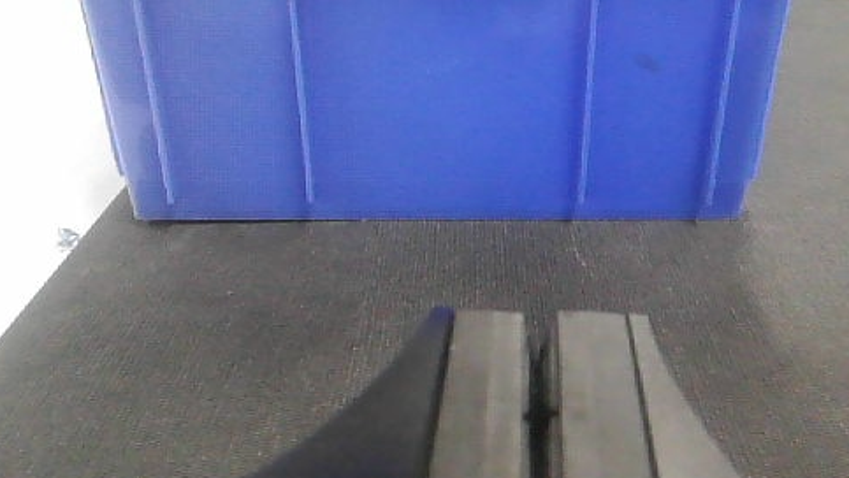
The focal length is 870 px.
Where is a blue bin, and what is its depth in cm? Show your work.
Location: (435, 48)
Edges: (83, 16), (786, 16)
Apparent size = 786 - 83 = 703 px
True size ≈ 31.5 cm
Depth = focal length × true size / apparent size = 870 × 31.5 / 703 = 39.0 cm
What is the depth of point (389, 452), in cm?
8.6
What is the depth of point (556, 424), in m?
0.095
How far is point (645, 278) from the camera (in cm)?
40.1
